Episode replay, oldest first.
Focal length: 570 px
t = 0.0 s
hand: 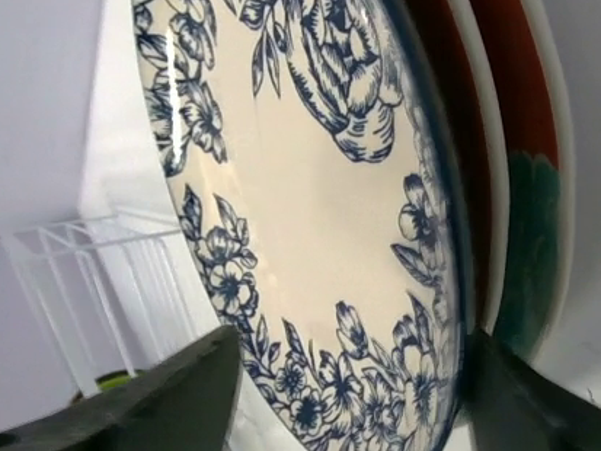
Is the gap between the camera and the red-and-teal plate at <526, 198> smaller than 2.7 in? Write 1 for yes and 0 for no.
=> 0
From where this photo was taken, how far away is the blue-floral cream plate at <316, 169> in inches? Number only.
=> 8.1
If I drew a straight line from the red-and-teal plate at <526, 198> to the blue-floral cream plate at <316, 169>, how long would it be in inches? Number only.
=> 3.5
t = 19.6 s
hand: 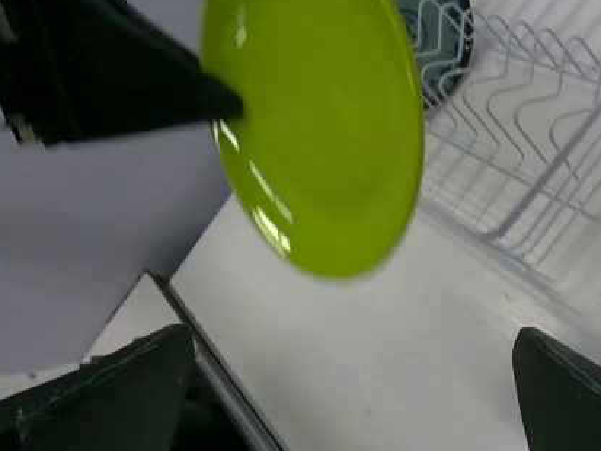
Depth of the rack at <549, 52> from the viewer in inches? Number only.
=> 20.6
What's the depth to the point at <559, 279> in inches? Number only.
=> 17.1
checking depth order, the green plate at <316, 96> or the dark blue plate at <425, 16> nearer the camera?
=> green plate
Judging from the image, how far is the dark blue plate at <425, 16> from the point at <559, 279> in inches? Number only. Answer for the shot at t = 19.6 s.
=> 11.6
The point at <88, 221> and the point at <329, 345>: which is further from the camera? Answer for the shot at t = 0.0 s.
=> point at <88, 221>
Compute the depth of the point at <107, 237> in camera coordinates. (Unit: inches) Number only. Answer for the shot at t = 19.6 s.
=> 31.5
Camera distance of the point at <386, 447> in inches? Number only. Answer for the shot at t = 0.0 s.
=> 7.2
